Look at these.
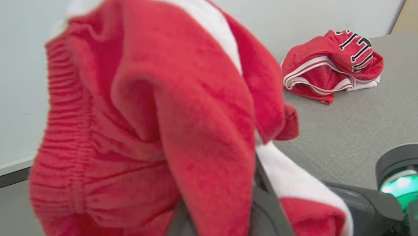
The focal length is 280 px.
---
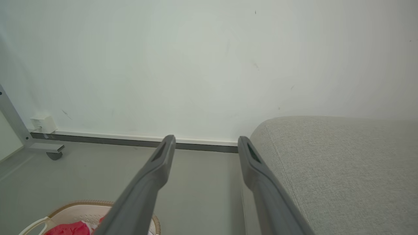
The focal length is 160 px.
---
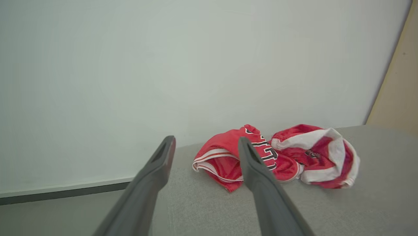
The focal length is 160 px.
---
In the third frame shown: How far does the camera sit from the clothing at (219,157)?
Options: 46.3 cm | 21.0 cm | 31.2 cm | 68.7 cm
31.2 cm
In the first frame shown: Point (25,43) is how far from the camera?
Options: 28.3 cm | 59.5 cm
59.5 cm
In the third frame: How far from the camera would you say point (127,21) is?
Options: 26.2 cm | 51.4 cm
51.4 cm
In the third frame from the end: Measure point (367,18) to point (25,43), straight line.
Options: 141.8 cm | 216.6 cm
141.8 cm
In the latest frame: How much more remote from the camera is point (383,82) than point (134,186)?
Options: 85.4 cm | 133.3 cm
85.4 cm
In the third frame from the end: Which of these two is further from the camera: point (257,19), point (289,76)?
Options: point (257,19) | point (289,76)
point (257,19)
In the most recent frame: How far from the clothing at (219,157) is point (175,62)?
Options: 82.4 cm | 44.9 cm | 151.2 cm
44.9 cm
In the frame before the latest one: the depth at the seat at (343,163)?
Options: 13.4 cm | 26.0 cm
26.0 cm
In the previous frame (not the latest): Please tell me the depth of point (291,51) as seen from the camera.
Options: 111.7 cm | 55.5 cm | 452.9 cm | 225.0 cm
55.5 cm
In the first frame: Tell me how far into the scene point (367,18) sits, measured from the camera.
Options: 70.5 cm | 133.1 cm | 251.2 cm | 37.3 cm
133.1 cm
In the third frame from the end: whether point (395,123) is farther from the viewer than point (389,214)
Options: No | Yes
Yes
